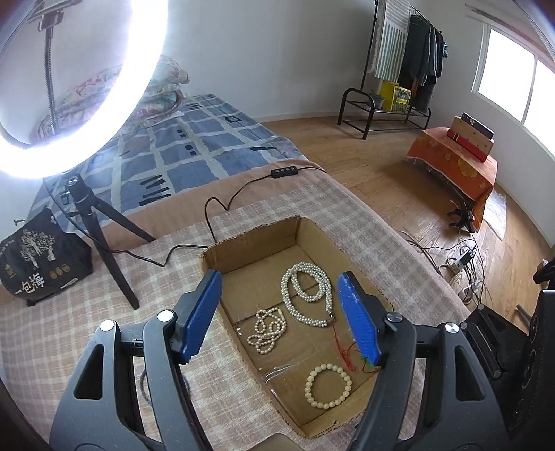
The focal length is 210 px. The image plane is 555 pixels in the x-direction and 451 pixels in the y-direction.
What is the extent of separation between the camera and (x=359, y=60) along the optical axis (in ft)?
5.253

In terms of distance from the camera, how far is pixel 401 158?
1.436 m

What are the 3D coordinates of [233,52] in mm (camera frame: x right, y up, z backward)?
(-300, 1121, -1101)

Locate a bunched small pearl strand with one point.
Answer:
[267, 331]

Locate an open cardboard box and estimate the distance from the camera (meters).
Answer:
(305,232), 0.330 meters

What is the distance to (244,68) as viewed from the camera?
122.7 centimetres

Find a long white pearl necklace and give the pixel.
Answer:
[305, 295]

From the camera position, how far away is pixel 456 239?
862 mm

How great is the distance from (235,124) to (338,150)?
835mm

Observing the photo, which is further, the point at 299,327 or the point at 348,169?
the point at 348,169

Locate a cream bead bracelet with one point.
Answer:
[328,385]

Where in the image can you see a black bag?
(38,264)

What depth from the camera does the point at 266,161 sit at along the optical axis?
0.571m

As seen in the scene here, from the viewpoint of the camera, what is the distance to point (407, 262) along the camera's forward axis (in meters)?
0.333

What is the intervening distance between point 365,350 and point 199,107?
1189mm

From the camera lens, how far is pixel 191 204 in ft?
1.337

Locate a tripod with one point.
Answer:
[101, 239]

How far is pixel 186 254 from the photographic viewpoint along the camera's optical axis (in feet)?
1.067

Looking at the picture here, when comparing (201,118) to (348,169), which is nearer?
(201,118)

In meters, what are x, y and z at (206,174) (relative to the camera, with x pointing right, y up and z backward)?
(-0.180, 0.113, -0.513)

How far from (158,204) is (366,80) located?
2.147m

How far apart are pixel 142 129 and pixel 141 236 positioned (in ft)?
2.262

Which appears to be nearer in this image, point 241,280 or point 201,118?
point 241,280
